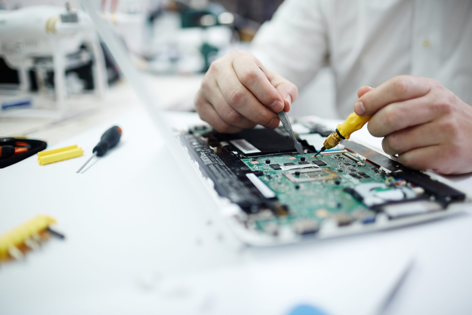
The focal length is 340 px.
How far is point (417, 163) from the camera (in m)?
0.355
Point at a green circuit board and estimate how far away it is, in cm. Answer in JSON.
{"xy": [316, 187], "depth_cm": 32.1}
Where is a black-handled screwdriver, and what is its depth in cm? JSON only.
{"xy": [105, 143], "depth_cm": 43.4}
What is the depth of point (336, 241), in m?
0.279
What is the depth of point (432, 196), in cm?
30.3
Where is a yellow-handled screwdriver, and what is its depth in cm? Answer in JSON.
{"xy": [344, 131], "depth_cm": 37.5}
